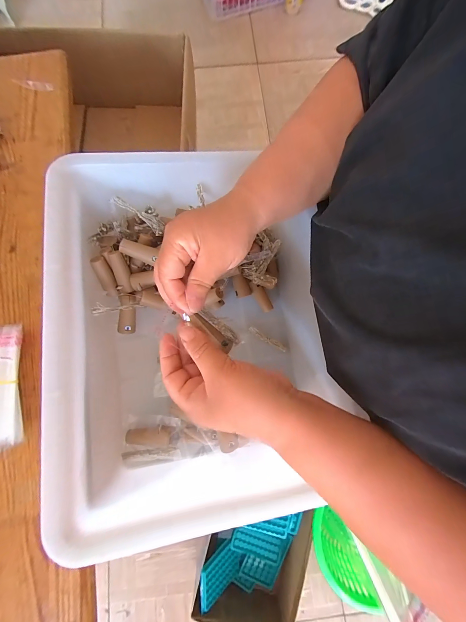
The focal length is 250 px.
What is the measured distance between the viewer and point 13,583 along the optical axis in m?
0.216

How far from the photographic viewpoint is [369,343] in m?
0.180

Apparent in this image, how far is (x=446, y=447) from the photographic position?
0.518ft

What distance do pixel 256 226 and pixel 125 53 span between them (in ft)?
1.711

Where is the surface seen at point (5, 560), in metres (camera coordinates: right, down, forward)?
(-0.196, 0.215, 0.220)

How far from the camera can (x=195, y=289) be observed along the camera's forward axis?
9.02 inches

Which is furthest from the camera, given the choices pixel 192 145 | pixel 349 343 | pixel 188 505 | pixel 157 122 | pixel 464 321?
pixel 157 122

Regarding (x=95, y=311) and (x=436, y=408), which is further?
(x=95, y=311)

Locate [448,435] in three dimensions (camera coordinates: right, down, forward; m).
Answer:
(0.130, 0.075, 0.153)

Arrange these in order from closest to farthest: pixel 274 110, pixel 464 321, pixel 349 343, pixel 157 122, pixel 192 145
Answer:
pixel 464 321 < pixel 349 343 < pixel 192 145 < pixel 157 122 < pixel 274 110

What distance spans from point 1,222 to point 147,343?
0.683 ft

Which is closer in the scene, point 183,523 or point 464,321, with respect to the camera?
point 464,321

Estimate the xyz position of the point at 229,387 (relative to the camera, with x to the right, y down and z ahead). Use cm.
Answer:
(-0.3, 5.9, 19.5)

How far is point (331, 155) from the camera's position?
23.5 centimetres

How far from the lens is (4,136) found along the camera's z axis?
0.299 meters

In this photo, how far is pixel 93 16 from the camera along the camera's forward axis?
1.094 m

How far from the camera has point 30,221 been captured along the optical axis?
0.928ft

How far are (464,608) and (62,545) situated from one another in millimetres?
272

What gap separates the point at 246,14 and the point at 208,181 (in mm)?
1278

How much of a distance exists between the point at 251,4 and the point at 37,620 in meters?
1.715

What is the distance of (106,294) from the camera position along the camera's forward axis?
32.1cm

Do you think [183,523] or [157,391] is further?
[157,391]

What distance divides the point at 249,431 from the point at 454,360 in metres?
0.137
